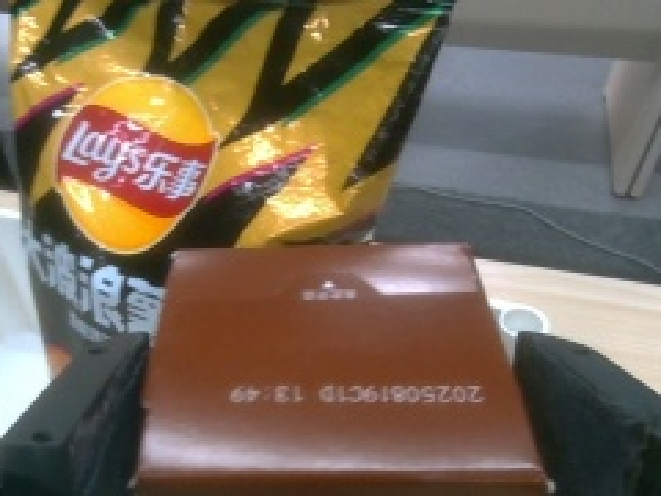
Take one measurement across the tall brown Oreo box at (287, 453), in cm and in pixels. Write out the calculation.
Real size ≈ 4.8 cm
Endpoints: (141, 453), (535, 453)
Size in the image = 535 − 141 = 394 px
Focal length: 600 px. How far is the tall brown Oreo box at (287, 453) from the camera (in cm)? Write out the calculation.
Distance from the camera = focal length × real size ÷ size in the image = 600 × 4.8 ÷ 394 = 7.3 cm
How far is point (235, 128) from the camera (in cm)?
17.2
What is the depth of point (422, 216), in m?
1.467
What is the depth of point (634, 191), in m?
1.451
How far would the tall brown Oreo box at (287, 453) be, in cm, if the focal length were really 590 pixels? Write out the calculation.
Distance from the camera = focal length × real size ÷ size in the image = 590 × 4.8 ÷ 394 = 7.2 cm
